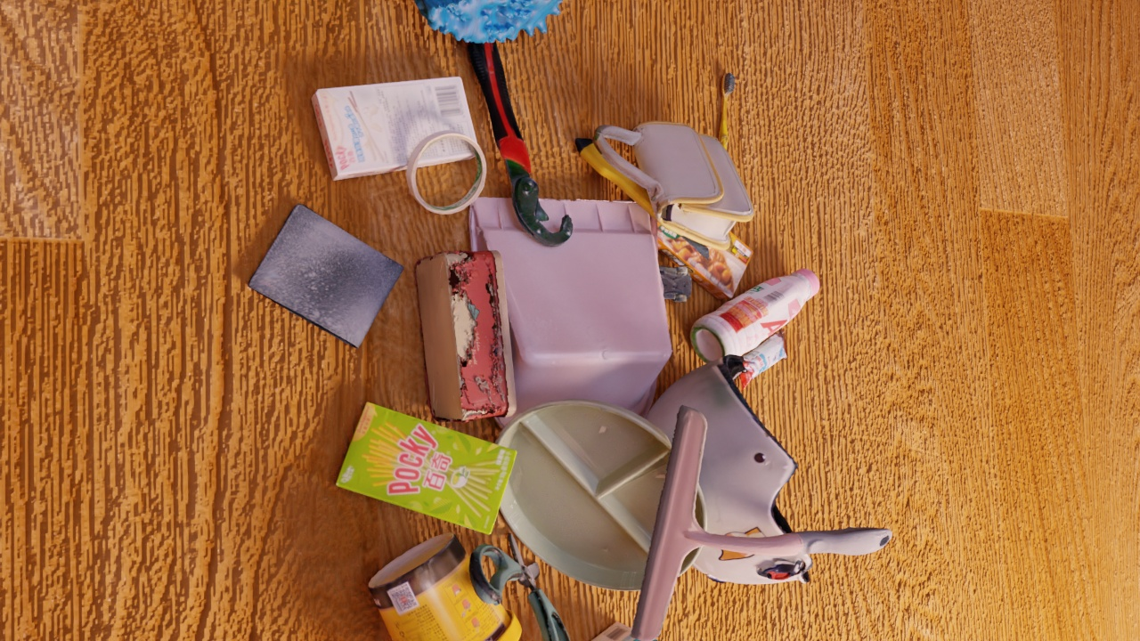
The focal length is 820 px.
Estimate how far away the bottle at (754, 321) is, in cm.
103.1
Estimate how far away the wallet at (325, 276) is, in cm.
79.3
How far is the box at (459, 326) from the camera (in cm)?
81.4
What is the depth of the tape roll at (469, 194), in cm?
84.1
